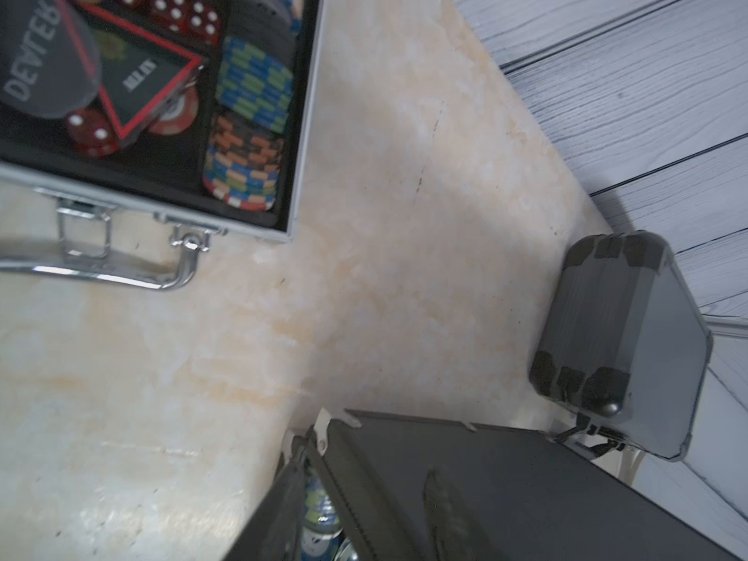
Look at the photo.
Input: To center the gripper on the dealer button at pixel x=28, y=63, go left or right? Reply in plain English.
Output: With the gripper as reference, the dealer button at pixel x=28, y=63 sits to the left.
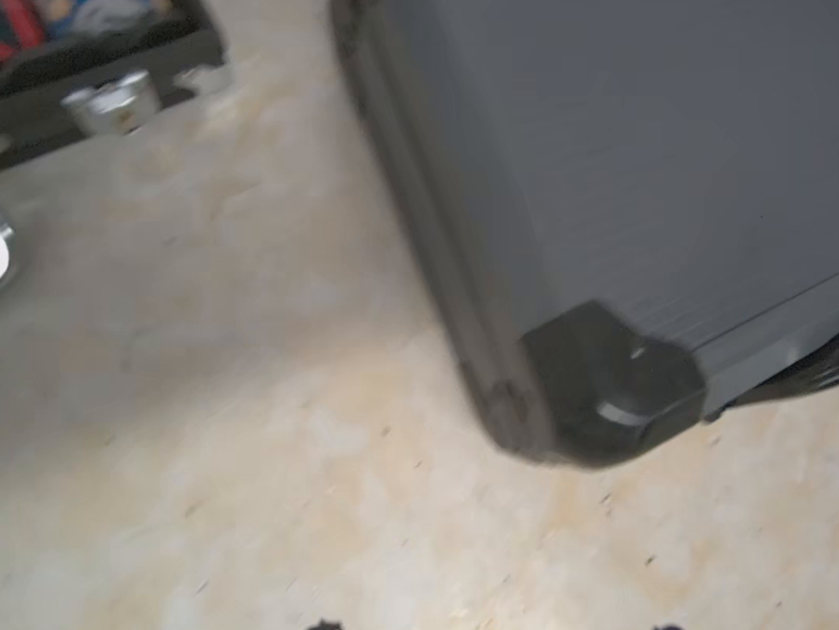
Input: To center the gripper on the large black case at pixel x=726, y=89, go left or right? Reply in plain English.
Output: With the gripper as reference, the large black case at pixel x=726, y=89 sits to the right.
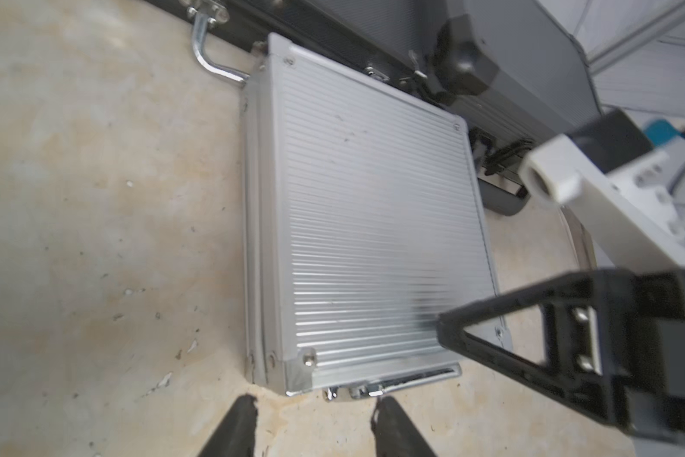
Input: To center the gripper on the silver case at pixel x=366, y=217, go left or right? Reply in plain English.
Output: With the gripper as reference, the silver case at pixel x=366, y=217 sits to the right.
